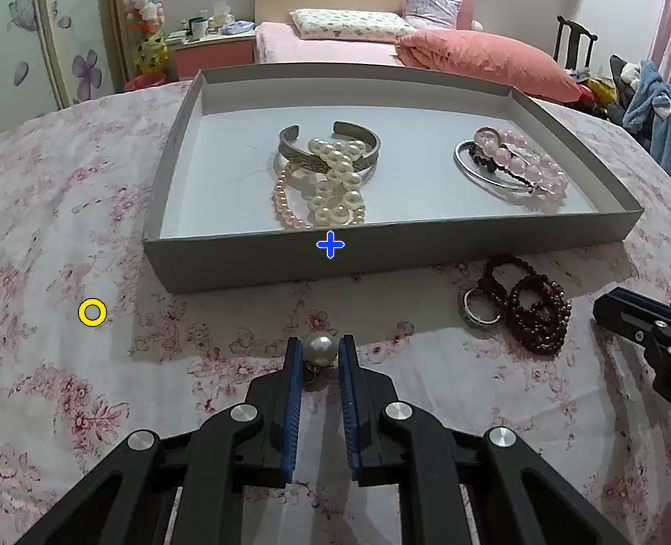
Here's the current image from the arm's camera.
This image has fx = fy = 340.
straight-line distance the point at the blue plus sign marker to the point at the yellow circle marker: 0.116 meters
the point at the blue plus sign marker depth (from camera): 0.132 meters
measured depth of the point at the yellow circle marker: 0.128 meters
